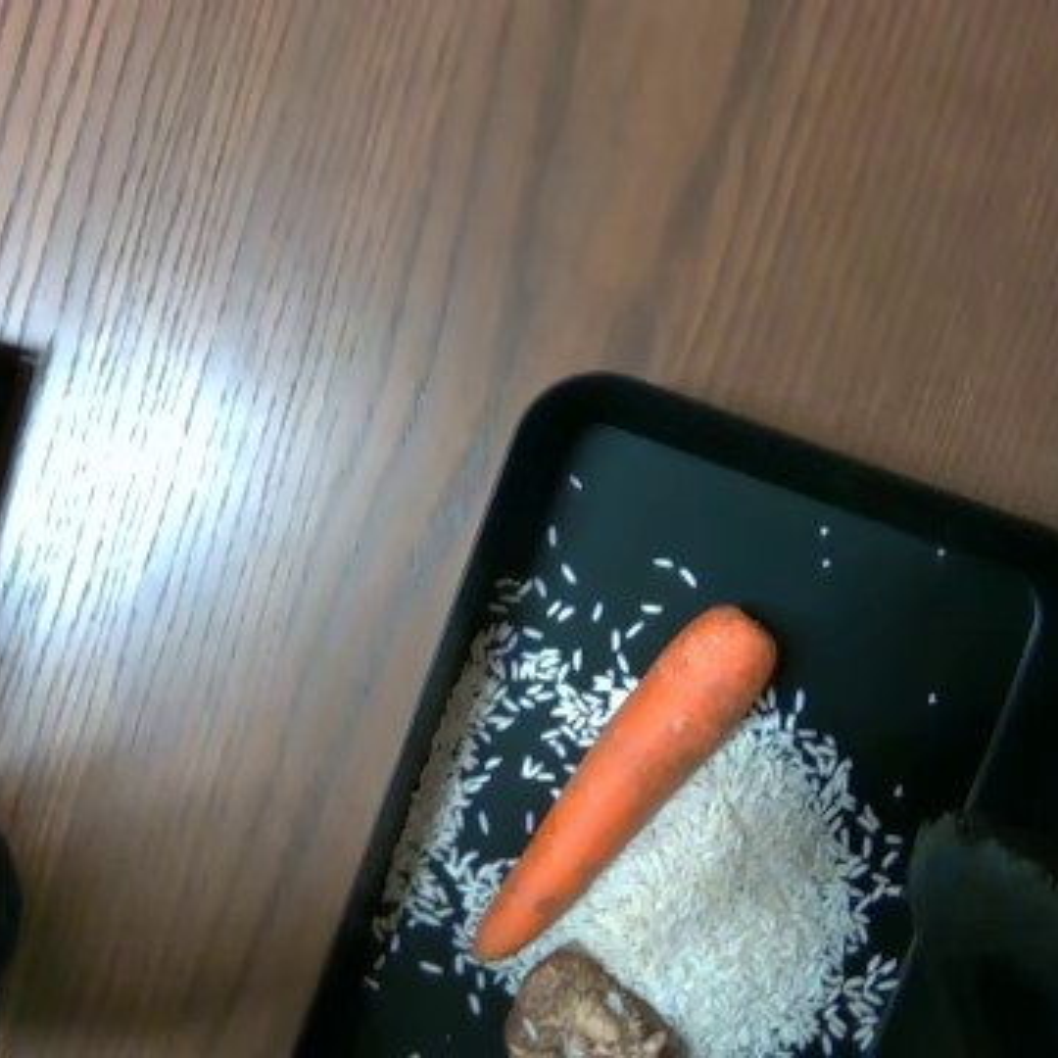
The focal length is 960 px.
Q1. If a grasp were aimed at the exact centre of this view, on which side of the gripper would the carrot be, left or right?
A1. Right

Q2. Suppose the right side of the image were blacked out. Would the part of the black tray located at (x=965, y=627) be hidden?
A2. Yes

Q3. Where would you grab the carrot, its right or left side, to pull it out toward the nearest side edge of the image?
A3. Right

